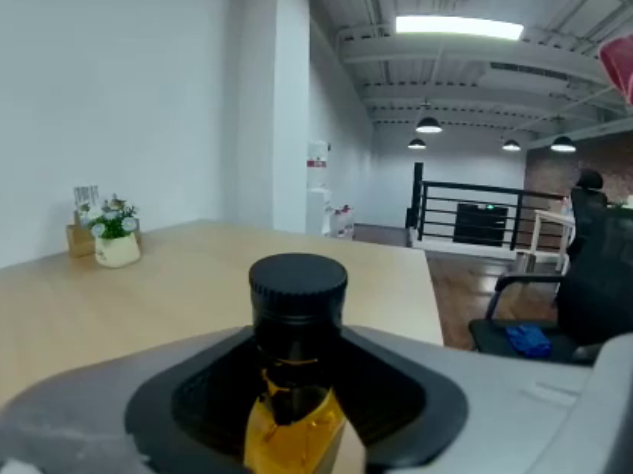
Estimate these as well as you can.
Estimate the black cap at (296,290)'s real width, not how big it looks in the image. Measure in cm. 3.6 cm
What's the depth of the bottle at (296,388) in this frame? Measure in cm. 8.8 cm
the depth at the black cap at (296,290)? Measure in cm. 8.1 cm
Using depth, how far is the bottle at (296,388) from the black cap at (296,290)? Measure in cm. 5.1 cm
